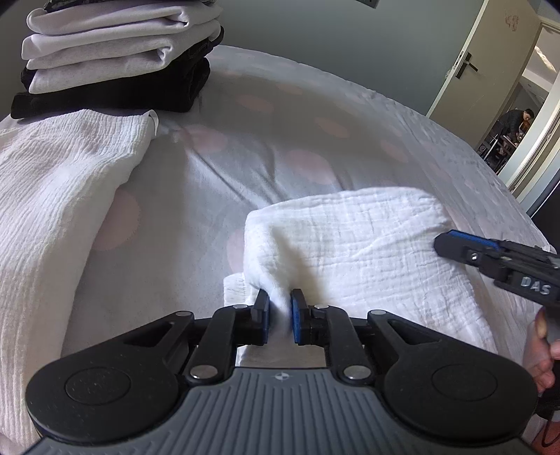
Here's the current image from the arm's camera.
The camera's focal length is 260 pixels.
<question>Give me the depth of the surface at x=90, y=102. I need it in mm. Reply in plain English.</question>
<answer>Seen from the camera, the surface at x=90, y=102 lies at a depth of 270 millimeters.</answer>
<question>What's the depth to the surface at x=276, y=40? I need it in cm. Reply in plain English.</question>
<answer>Relative to the camera, the surface at x=276, y=40 sits at a depth of 138.2 centimeters.</answer>
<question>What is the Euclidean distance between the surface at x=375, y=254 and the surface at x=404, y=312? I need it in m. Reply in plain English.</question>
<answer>Taking depth into account, the surface at x=375, y=254 and the surface at x=404, y=312 are 0.043 meters apart.</answer>
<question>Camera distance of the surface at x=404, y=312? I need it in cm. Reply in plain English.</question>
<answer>The surface at x=404, y=312 has a depth from the camera of 15.1 centimeters.</answer>
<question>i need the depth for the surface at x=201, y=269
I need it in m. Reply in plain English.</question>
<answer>The surface at x=201, y=269 sits 0.194 meters from the camera.</answer>
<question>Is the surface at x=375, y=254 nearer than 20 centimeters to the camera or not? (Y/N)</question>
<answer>Y</answer>
